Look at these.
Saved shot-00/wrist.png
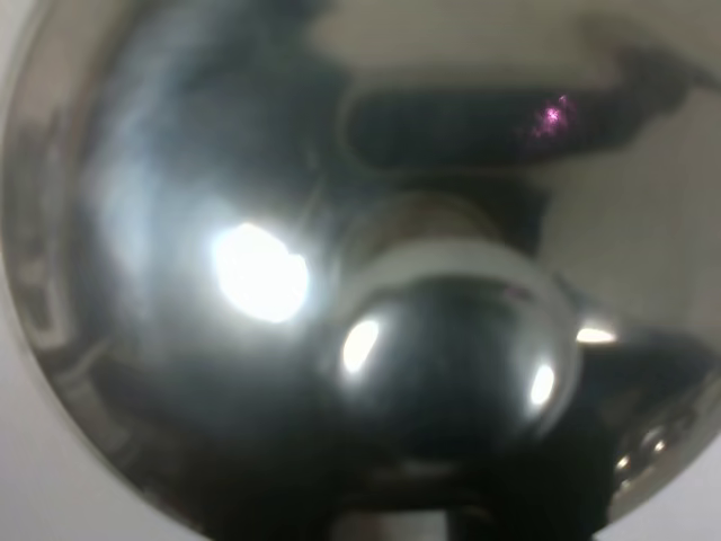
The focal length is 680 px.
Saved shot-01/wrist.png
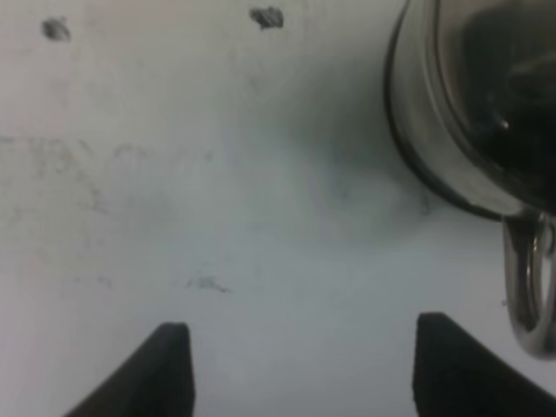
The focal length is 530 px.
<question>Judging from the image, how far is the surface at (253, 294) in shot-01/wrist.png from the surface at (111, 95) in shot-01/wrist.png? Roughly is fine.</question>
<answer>It comes to 10 centimetres.</answer>
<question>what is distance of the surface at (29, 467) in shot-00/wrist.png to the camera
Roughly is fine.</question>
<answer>It's roughly 18 centimetres from the lens.</answer>
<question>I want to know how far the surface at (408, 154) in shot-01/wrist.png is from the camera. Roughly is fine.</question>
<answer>Roughly 19 centimetres.</answer>
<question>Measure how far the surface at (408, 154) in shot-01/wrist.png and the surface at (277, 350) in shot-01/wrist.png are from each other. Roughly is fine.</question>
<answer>Around 9 centimetres, point to point.</answer>
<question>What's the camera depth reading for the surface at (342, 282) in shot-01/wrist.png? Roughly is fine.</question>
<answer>Close to 20 centimetres.</answer>
